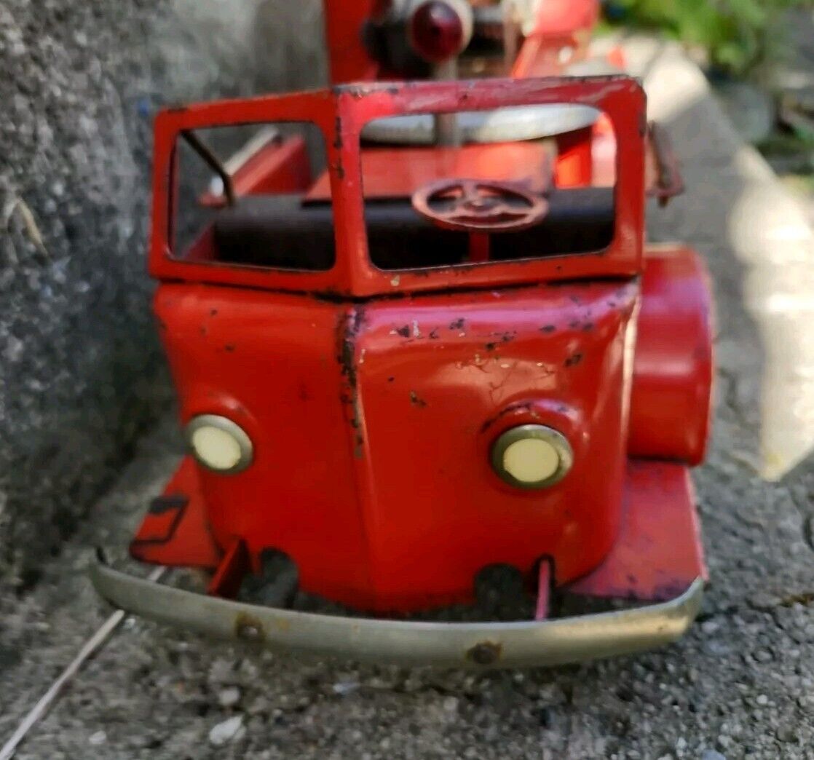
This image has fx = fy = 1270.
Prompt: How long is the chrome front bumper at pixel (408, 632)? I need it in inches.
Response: It measures roughly 5.5 in.

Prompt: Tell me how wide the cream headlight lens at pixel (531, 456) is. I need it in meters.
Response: 0.020 m, roughly.

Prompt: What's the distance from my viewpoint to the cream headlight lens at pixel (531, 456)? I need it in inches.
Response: The depth is 12.3 in.

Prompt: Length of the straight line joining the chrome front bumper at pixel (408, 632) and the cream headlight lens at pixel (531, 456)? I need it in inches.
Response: ~2.1 in

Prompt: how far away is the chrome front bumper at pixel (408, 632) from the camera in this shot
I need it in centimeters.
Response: It's roughly 30.3 cm from the lens.

